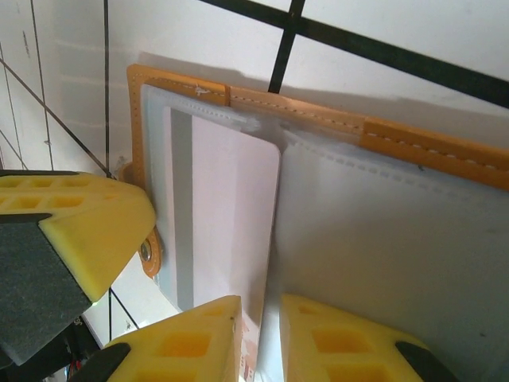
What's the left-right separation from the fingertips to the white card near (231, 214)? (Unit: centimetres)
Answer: left 0.9 centimeters
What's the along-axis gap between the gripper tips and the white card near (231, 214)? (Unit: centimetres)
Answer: roughly 1.5 centimeters
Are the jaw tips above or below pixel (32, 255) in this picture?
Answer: below
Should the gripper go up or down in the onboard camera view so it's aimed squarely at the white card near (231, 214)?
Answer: up
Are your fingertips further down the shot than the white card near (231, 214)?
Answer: yes
